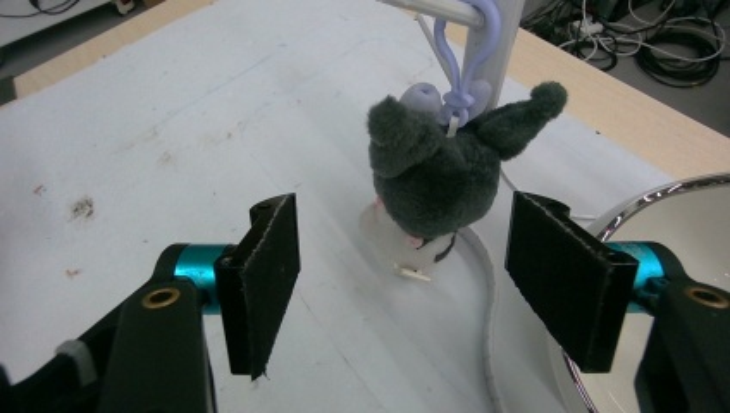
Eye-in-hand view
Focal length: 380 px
(1) Please report the distance between the lens and point (212, 236). I need it in mm. Roughly is fine.
Solution: Maybe 266 millimetres.
(2) Report the depth value at the dark grey plush toy seen at (436, 176). I need it in mm. Roughly is fine.
Solution: About 160 millimetres from the camera.
(3) camera to point (529, 184) longer than camera to point (228, 43)? Reply YES or NO.
Solution: NO
(4) For this image, determine the depth of point (228, 59). I need it in mm. Roughly is fine.
Solution: Looks like 365 millimetres.
(5) Along the optical axis, what's the offset from point (271, 296) to point (498, 90)? I need it in mm. Roughly is fine.
Solution: It's 89 millimetres farther away.
(6) Please report the distance between the lens and point (23, 67). I need it in mm. Roughly is fine.
Solution: Estimated at 1450 millimetres.
